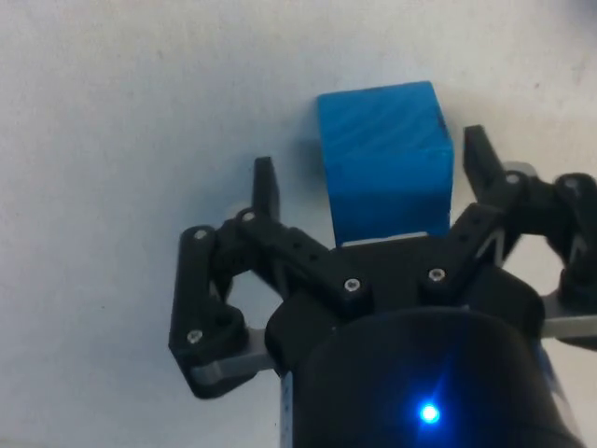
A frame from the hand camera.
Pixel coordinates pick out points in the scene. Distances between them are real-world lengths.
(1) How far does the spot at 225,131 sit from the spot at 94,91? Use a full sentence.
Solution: The spot at 225,131 lies at a distance from the spot at 94,91 of about 5.9 cm.
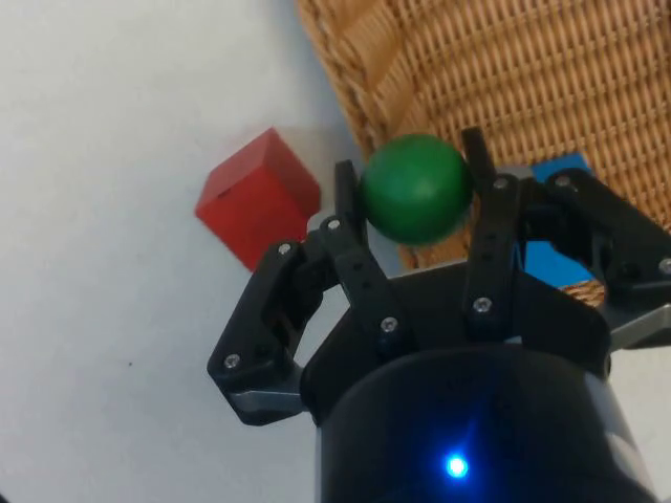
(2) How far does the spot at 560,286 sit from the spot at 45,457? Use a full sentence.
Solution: The spot at 560,286 lies at a distance from the spot at 45,457 of about 43.5 cm.
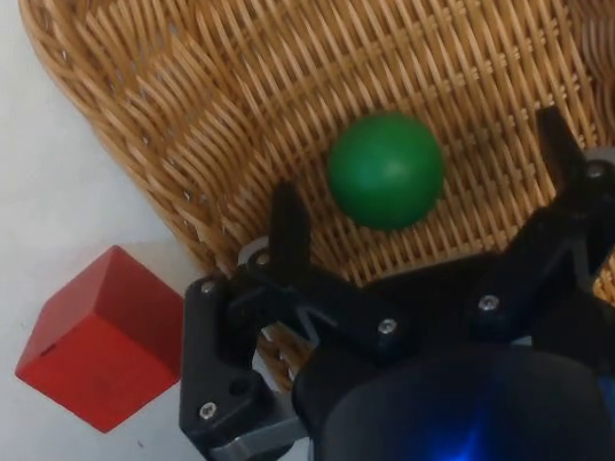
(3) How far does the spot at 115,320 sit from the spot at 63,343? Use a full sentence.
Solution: The spot at 115,320 lies at a distance from the spot at 63,343 of about 2.2 cm.
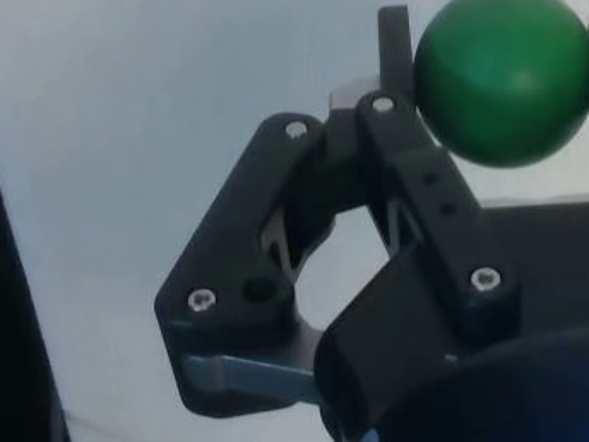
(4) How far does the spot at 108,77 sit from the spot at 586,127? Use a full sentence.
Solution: The spot at 108,77 lies at a distance from the spot at 586,127 of about 18.8 cm.
